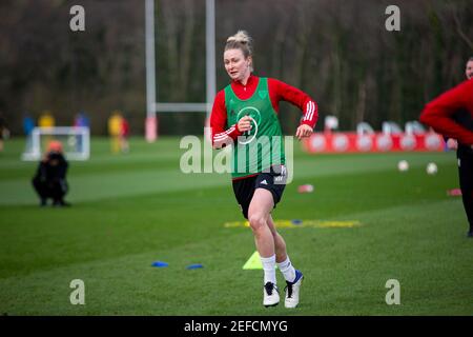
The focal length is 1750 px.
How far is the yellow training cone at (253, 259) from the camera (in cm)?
1923.4
